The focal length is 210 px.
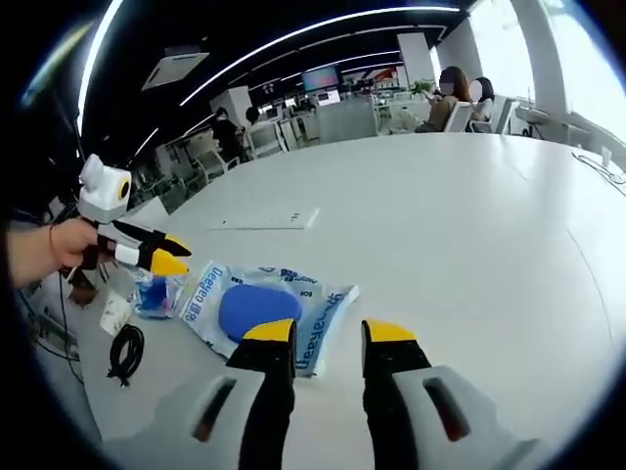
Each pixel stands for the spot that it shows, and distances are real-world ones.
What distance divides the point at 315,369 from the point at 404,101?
3623mm

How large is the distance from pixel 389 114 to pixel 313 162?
243.5 cm

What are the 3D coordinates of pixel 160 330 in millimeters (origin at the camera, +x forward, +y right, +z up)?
(219, -256, -161)

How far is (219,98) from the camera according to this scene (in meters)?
4.406

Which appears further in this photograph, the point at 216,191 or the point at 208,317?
the point at 216,191

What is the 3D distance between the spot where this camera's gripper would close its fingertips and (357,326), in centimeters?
6.9

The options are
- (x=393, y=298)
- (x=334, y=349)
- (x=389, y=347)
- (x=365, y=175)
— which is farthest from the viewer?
(x=365, y=175)

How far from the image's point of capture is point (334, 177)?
0.502 meters

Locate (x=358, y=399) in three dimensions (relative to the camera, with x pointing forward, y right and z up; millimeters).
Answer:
(121, 28, -137)

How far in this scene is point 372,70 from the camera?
428.0 cm

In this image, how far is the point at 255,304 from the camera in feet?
0.721

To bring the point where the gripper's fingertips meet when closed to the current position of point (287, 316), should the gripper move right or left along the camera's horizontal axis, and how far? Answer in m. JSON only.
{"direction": "left", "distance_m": 0.048}

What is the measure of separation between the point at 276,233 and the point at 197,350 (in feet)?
0.770

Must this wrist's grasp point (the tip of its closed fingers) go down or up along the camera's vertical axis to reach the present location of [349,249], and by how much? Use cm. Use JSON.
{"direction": "up", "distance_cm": 2.8}

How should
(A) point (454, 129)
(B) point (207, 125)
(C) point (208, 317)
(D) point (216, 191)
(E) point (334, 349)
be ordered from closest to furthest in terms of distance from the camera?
(E) point (334, 349) < (C) point (208, 317) < (D) point (216, 191) < (A) point (454, 129) < (B) point (207, 125)

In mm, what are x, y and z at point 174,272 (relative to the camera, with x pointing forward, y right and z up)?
(197, -178, -53)

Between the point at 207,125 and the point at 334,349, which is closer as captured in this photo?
the point at 334,349

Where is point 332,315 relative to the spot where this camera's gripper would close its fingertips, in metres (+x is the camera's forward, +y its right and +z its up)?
(0.040, -0.003, -0.020)

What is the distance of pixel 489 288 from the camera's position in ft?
0.519

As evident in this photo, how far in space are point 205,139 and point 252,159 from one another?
325.3cm

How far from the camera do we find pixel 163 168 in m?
4.147

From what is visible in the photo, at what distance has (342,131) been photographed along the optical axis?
1.416 meters

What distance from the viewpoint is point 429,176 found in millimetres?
385

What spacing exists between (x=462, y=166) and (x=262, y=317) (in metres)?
0.495

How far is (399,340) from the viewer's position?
3.14 inches

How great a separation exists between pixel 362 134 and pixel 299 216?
123.8 cm

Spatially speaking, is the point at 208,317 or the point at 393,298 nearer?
the point at 393,298
